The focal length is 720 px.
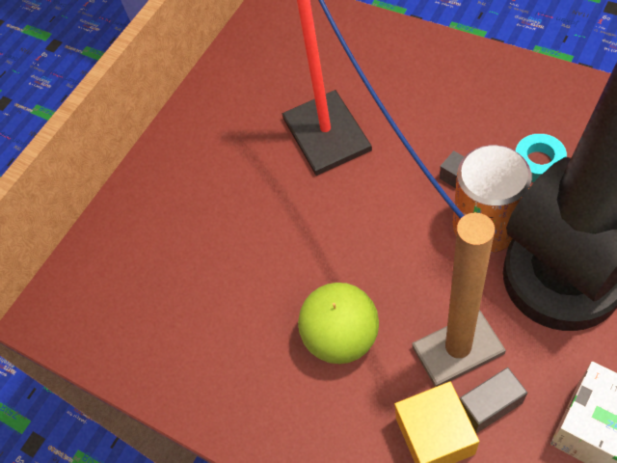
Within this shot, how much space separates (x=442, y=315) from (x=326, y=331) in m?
0.144

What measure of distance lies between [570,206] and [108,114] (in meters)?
0.550

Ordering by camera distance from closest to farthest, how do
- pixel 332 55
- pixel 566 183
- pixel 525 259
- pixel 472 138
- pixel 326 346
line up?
1. pixel 566 183
2. pixel 326 346
3. pixel 525 259
4. pixel 472 138
5. pixel 332 55

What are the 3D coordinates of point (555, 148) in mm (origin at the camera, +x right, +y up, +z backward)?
(290, 98, -844)

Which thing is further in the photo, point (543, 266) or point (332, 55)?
point (332, 55)

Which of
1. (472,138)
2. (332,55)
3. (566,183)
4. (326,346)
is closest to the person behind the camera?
(566,183)

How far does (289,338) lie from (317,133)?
0.877 ft

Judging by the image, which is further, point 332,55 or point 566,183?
point 332,55

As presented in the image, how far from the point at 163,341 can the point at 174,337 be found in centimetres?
1.4

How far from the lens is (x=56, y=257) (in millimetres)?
881

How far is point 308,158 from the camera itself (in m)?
0.889

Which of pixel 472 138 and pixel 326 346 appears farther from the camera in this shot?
pixel 472 138

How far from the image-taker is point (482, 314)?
0.760 m

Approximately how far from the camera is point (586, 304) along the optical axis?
0.729 meters

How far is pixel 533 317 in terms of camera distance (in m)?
0.753

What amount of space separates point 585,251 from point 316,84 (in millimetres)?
353

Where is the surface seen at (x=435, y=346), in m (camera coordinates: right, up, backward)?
(0.132, -0.120, -0.748)

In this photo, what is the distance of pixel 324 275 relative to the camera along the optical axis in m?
0.822

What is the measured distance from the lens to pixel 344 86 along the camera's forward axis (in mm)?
956

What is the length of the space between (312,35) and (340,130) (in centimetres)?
16.6

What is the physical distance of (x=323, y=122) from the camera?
34.95 inches

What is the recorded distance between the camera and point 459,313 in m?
0.643

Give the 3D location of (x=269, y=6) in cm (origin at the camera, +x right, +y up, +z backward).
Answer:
(-5.7, 32.7, -104.8)
